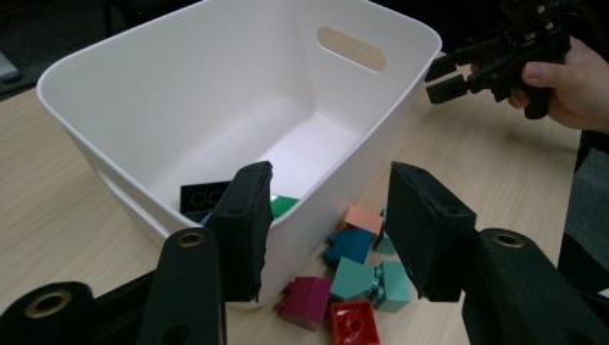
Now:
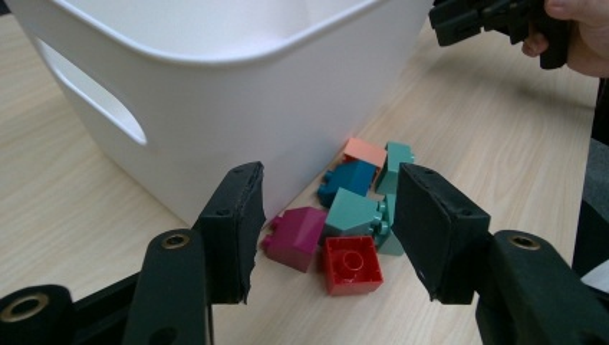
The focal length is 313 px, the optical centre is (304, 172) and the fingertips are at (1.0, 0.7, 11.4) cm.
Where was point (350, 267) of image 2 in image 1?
[352, 330]
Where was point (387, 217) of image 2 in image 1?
[383, 282]
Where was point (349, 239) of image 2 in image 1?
[351, 304]
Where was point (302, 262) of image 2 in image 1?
[312, 322]
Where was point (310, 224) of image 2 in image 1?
[318, 290]
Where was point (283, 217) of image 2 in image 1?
[295, 283]
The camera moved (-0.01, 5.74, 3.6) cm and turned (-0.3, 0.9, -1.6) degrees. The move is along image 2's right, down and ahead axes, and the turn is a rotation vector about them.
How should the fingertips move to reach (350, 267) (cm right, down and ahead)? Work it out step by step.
Same point in image 1: (352, 330)
Lens distortion: small
Corrected for the turn = (352, 330) rotated by (0.3, -0.9, 1.6) degrees = (342, 329)
Parallax in y = 329 - 267 = 62 px
Pixels from centre = 329 - 172 = 157 px
Depth = (focal length × move down - pixels from centre × move ahead) / parallax = (313 × 5.74 - 157 × 3.6) / 62 = (1796.62 - 565.2) / 62 = 1231.42 / 62 = 19.9 cm
Right of the camera = (x - centre x) × depth / focal length = (350 - 304) × 19.9 / 313 = 2.9 cm
Down from the camera = (y - centre y) × depth / focal length = (267 - 172) × 19.9 / 313 = 6.0 cm
From the fingertips = (right, down, depth) - fingertips = (2.9, 6.0, 19.9) - (1.0, 0.7, 11.4) = (1.9, 5.3, 8.5) cm
Is that point where the fingertips would close? no
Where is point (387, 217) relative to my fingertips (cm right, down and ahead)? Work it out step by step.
Same point in image 1: (383, 282)
Lens distortion: small
Corrected for the turn = (383, 282) rotated by (0.3, -0.9, 1.6) degrees = (375, 282)
Parallax in y = 282 - 217 = 65 px
Pixels from centre = 282 - 172 = 110 px
Depth = (focal length × move down - pixels from centre × move ahead) / parallax = (313 × 5.74 - 110 × 3.6) / 65 = (1796.62 - 396) / 65 = 1400.62 / 65 = 21.5 cm
Right of the camera = (x - centre x) × depth / focal length = (387 - 304) × 21.5 / 313 = 5.7 cm
Down from the camera = (y - centre y) × depth / focal length = (217 - 172) × 21.5 / 313 = 3.1 cm
From the fingertips = (right, down, depth) - fingertips = (5.7, 3.1, 21.5) - (1.0, 0.7, 11.4) = (4.7, 2.4, 10.1) cm
Is that point where the fingertips would close? no
